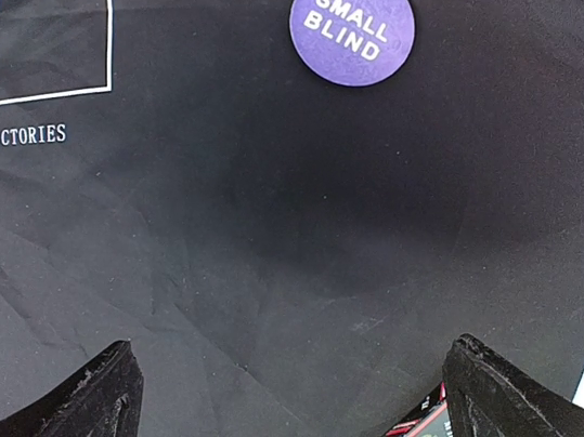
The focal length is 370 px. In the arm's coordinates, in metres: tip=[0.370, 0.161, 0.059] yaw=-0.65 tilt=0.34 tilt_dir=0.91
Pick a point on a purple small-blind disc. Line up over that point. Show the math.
Purple small-blind disc: pixel (352, 17)
Going straight down, the gripper lands at: (291, 294)
Offset right in the image: about 0.026 m
Offset up in the image: about 0.106 m
Image right, in the arm's axes = (cos(yaw), sin(yaw)) = (cos(-0.65), sin(-0.65)) = (0.796, -0.605)
Image up, in the arm's axes = (-sin(yaw), cos(yaw)) = (0.605, 0.796)
Move = offset right * image right + offset up * image up = 0.026 * (0.796, -0.605) + 0.106 * (0.605, 0.796) = (0.085, 0.069) m
Goal = tip + move = (0.370, 0.161) + (0.085, 0.069) = (0.455, 0.230) m
Length of the move = sqrt(0.085^2 + 0.069^2) = 0.109 m
Lined up before the move (within 0.02 m)? 0.109 >= 0.02, so no
